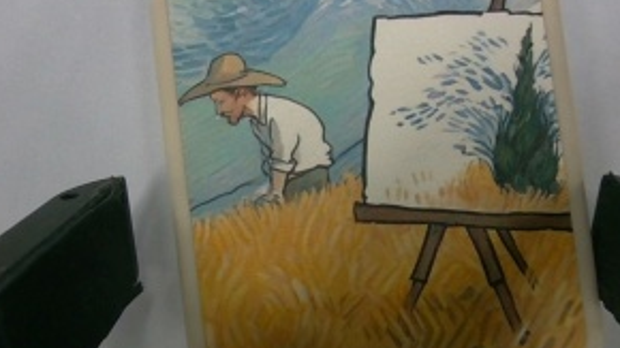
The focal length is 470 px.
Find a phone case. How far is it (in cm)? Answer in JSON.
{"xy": [381, 214], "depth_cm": 9.1}
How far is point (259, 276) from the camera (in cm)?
9.2
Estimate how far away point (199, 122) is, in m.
0.09
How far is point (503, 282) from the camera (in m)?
0.09
